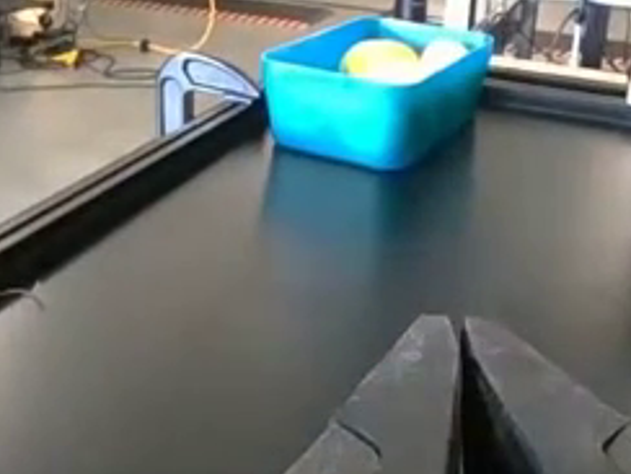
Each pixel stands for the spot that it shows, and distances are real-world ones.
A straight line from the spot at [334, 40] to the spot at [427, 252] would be 28.4 cm long.
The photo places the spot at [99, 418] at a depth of 34.2 cm.
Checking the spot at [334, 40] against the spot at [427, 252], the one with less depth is the spot at [427, 252].
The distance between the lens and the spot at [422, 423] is 7.3 cm.
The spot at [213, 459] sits 32.0 cm from the camera.
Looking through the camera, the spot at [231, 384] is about 36.2 cm away.
